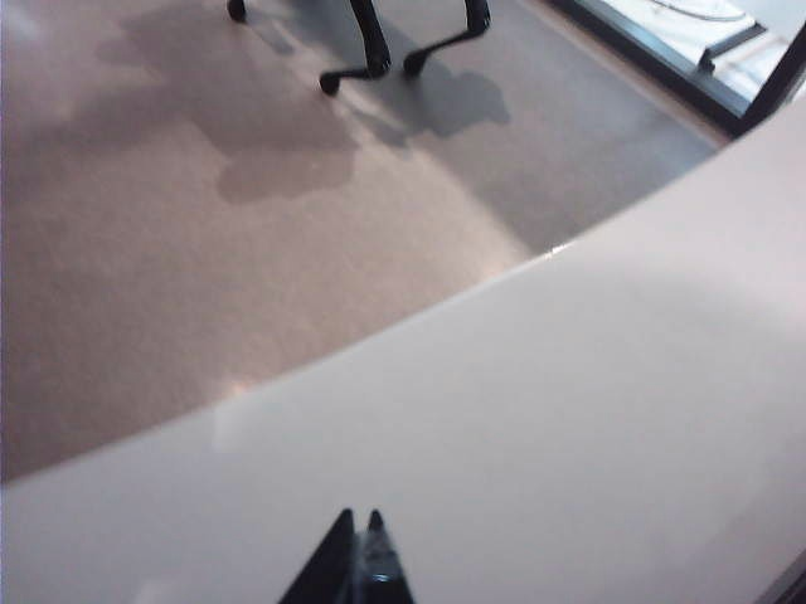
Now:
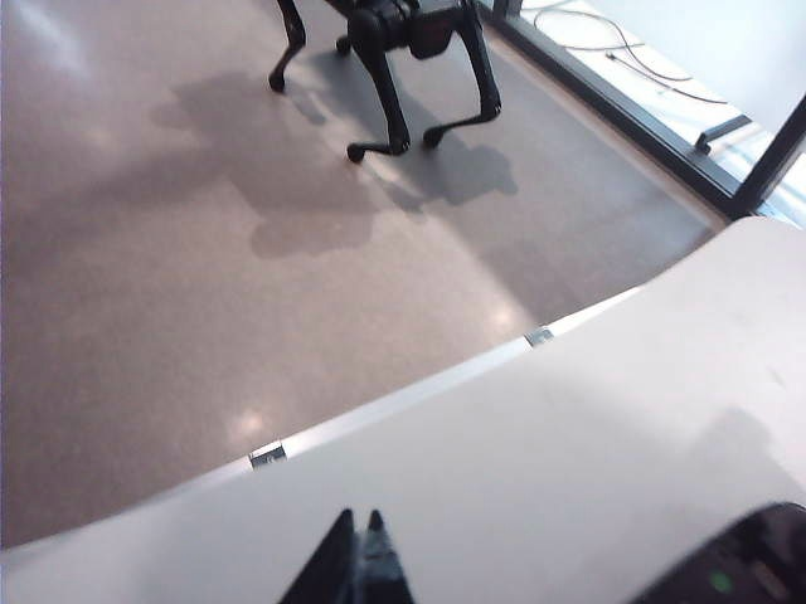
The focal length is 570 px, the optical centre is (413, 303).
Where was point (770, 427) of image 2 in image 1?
out of view
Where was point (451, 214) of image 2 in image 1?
[439, 147]
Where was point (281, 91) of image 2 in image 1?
[242, 20]
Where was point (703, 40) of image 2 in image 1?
out of view
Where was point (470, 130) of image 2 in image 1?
[455, 54]
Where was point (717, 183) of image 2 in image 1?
[724, 102]
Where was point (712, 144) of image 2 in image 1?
[716, 61]
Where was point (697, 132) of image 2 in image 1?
[700, 49]
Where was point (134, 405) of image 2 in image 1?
[95, 373]
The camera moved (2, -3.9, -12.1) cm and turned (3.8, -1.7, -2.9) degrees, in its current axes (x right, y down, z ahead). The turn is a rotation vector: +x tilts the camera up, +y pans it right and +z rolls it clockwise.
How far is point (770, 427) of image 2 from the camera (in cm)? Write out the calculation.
In image 1: out of view, so can't triangulate
Depth by eye ≈ 40.4 cm
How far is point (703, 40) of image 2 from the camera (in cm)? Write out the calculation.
In image 1: out of view, so can't triangulate
Depth by eye ≈ 147.8 cm
